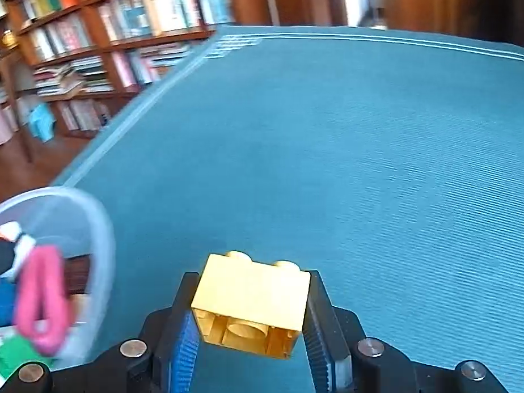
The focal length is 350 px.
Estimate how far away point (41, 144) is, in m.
2.139
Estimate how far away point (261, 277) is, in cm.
9.8
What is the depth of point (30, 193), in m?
0.270
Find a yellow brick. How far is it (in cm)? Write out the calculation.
Location: (248, 304)
Edge pixels: (196, 292), (303, 314)
Span in pixels = √((303 - 196)² + (314 - 292)²) = 109 px
Real span ≈ 3.1 cm
Depth = focal length × real span / span in pixels = 350 × 3.1 / 109 = 10.0 cm
